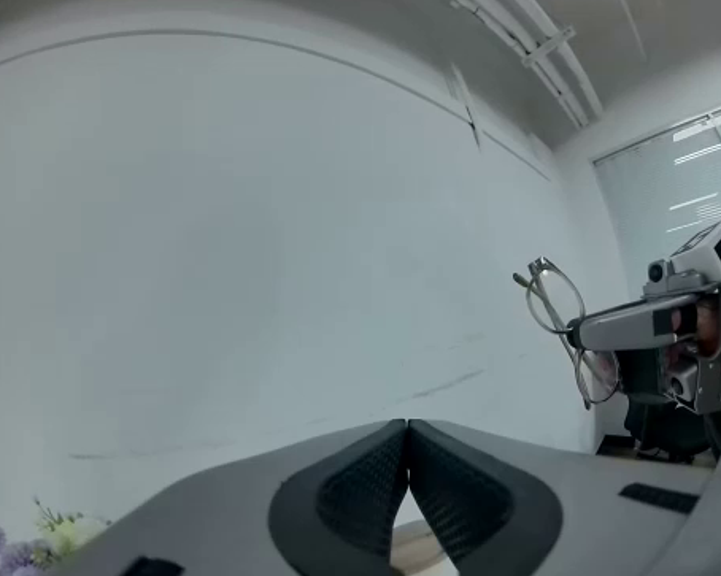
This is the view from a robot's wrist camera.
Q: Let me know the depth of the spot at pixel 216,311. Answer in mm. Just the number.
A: 412
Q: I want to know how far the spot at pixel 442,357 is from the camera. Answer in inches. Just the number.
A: 23.2
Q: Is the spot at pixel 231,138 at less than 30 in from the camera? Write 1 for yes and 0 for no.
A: 1
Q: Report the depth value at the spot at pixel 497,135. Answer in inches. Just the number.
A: 42.5
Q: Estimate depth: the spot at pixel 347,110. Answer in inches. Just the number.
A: 25.3
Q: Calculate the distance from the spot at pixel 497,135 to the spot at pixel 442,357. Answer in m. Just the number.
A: 1.283
